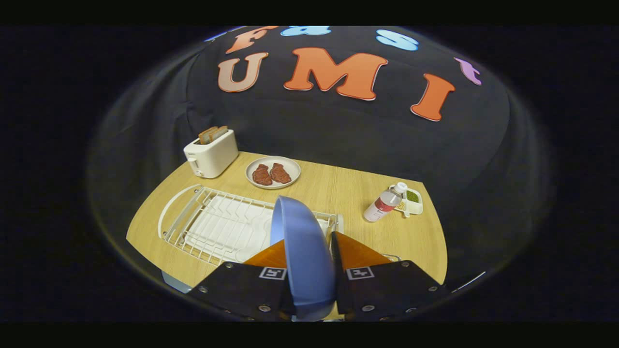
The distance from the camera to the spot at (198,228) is 13.6 in.
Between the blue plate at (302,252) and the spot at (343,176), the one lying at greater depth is the spot at (343,176).
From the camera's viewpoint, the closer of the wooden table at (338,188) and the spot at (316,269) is the spot at (316,269).
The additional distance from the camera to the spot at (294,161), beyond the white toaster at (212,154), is 6.1 in.
